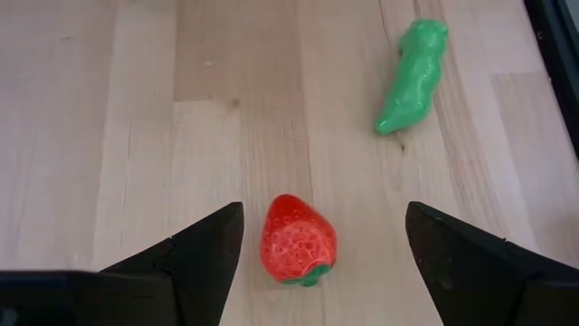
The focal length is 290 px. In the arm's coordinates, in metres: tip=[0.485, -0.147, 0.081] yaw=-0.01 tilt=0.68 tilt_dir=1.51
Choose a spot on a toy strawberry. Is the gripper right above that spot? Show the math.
Toy strawberry: at (298, 239)
Where the gripper would land: (309, 229)
Offset right in the image: about -0.006 m
Offset up in the image: about -0.005 m
Image right, in the arm's axes = (cos(yaw), sin(yaw)) = (cos(-0.01), sin(-0.01)) = (1.000, -0.010)
Image up, in the arm's axes = (-sin(yaw), cos(yaw)) = (0.010, 1.000)
Move = offset right * image right + offset up * image up = -0.006 * (1.000, -0.010) + (-0.005) * (0.010, 1.000) = (-0.006, -0.005) m
New position = tip + move = (0.485, -0.147) + (-0.006, -0.005) = (0.479, -0.152) m
Distance to move = sqrt((-0.006)^2 + (-0.005)^2) = 0.008 m
Lined up (within 0.02 m)? 0.008 < 0.02, so yes
